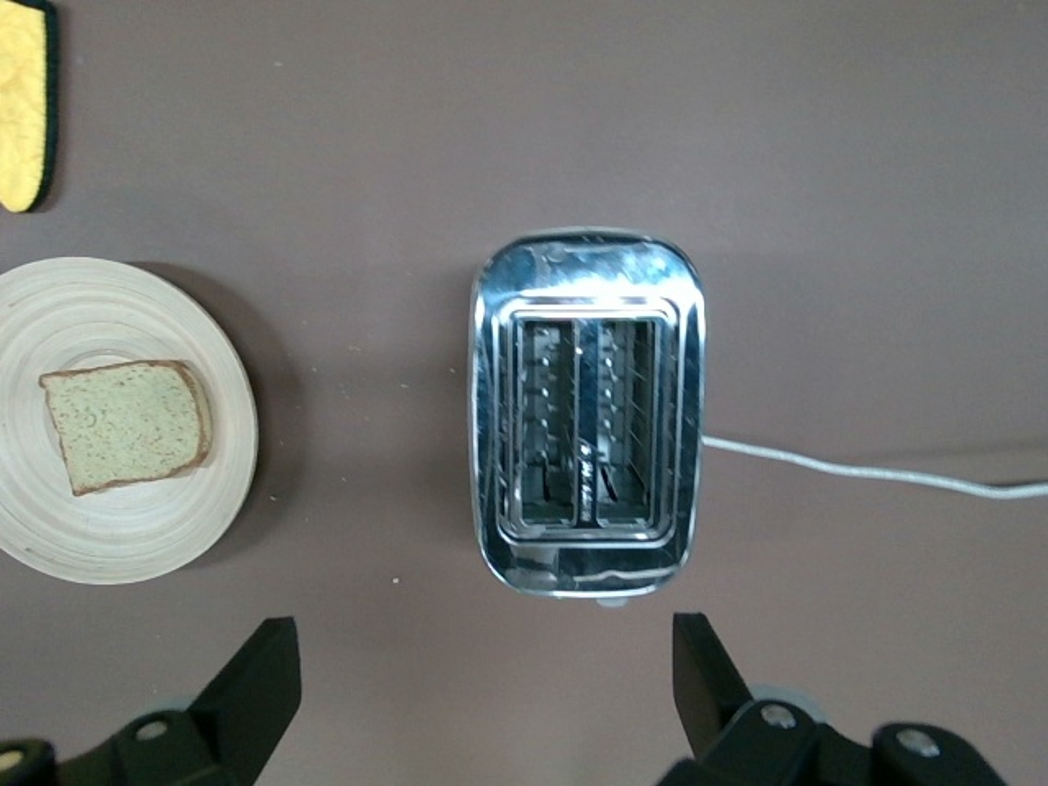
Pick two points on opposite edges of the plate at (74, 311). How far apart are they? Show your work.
Actual span ≈ 29.7 cm
Edge pixels: (128, 266), (128, 582)
Span in pixels = 582 - 266 = 316 px
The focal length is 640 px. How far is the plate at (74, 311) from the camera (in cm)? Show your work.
Distance from the camera = focal length · actual span / span in pixels = 640 · 29.7 / 316 = 60.2 cm
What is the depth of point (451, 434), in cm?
61.0
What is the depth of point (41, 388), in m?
0.593
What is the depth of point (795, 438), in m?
0.605
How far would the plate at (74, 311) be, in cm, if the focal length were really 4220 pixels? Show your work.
Distance from the camera = focal length · actual span / span in pixels = 4220 · 29.7 / 316 = 396.6 cm
